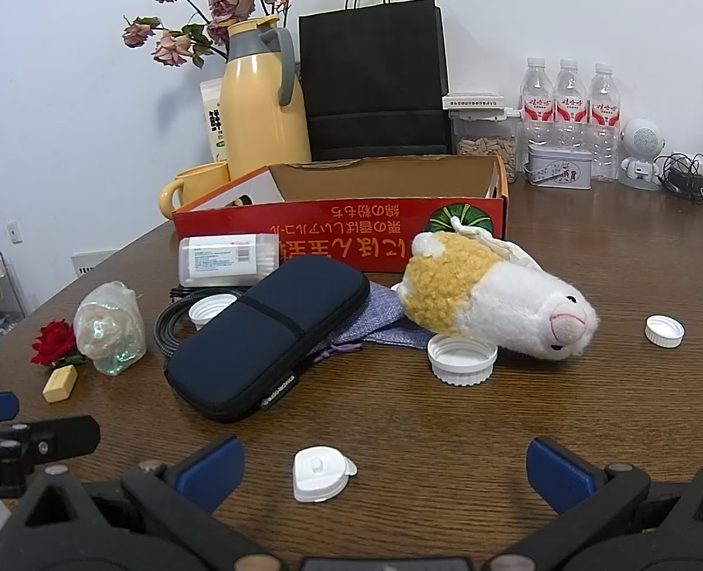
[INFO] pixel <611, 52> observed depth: 617 millimetres.
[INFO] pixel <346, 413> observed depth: 229 millimetres.
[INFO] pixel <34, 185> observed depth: 1187 millimetres.
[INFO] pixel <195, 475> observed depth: 96 millimetres.
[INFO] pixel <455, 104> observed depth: 620 millimetres.
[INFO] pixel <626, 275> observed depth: 342 millimetres.
